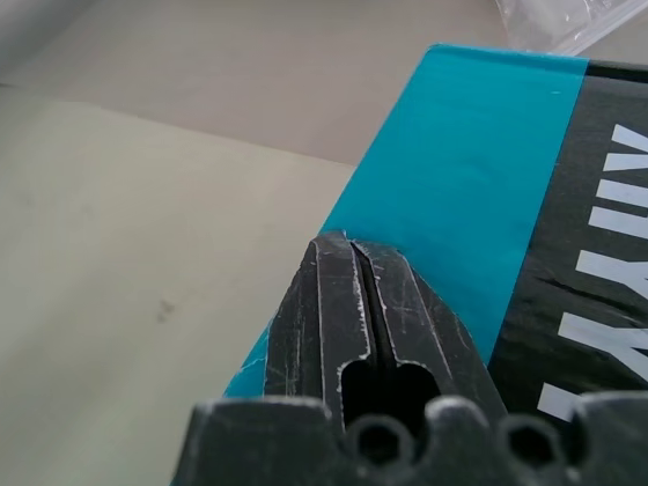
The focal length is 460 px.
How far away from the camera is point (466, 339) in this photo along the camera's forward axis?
0.068 meters

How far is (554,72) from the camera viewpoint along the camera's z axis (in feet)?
0.424

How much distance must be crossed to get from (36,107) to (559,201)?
0.368m

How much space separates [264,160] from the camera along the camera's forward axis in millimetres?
254

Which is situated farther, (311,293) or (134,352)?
(134,352)

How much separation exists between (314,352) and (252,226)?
0.563 ft

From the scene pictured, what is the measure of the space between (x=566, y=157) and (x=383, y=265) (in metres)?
0.062

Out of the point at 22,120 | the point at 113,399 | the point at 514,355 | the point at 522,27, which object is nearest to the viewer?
the point at 514,355

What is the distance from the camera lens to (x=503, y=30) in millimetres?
268

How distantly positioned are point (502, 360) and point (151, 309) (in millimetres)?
170

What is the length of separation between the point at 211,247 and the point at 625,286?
0.583ft

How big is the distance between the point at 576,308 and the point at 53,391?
0.684 ft

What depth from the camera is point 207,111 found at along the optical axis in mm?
290

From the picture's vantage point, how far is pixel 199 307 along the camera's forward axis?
210mm

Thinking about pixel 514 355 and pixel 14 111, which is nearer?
pixel 514 355

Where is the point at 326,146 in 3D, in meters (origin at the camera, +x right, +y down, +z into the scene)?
(0.002, -0.053, 0.250)

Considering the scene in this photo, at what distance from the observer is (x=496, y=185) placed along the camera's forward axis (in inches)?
4.47

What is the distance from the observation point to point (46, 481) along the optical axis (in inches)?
7.05

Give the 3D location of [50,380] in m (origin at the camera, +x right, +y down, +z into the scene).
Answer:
(-0.123, 0.062, 0.204)

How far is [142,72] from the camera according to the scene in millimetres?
332

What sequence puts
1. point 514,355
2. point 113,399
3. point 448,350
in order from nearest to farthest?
1. point 448,350
2. point 514,355
3. point 113,399

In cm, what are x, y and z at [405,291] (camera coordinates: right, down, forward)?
(1.3, 0.8, 7.6)

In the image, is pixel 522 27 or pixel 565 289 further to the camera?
pixel 522 27
